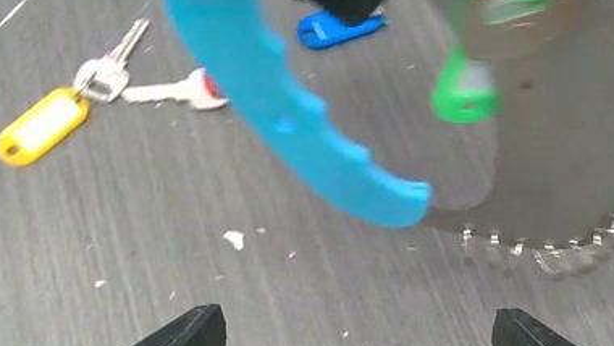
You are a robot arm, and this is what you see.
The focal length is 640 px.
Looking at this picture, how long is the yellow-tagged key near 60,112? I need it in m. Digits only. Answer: 0.047
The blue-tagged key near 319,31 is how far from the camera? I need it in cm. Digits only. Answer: 33.6
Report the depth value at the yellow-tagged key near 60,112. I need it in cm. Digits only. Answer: 30.7
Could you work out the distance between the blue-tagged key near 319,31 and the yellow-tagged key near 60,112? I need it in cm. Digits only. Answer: 13.6
